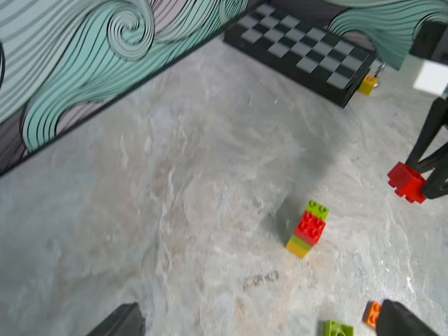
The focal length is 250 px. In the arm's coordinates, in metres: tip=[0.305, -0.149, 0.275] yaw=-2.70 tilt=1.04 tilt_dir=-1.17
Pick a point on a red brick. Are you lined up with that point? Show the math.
Red brick: pixel (402, 178)
Spot straight below the gripper: (244, 333)
Offset right in the image ≈ 0.170 m
Offset up in the image ≈ 0.135 m
Image right, in the arm's axes = (cos(yaw), sin(yaw)) = (cos(-2.70), sin(-2.70)) = (-0.904, -0.427)
Image up, in the arm's axes = (-sin(yaw), cos(yaw)) = (0.427, -0.904)
Move = offset right × image right + offset up × image up = 0.170 × (-0.904, -0.427) + 0.135 × (0.427, -0.904) = (-0.096, -0.195) m
Target = tip + move = (0.305, -0.149) + (-0.096, -0.195) = (0.209, -0.344) m
Distance to move = √((-0.096)² + (-0.195)²) = 0.217 m
Lined up (within 0.02 m)? 0.217 ≥ 0.02, so no
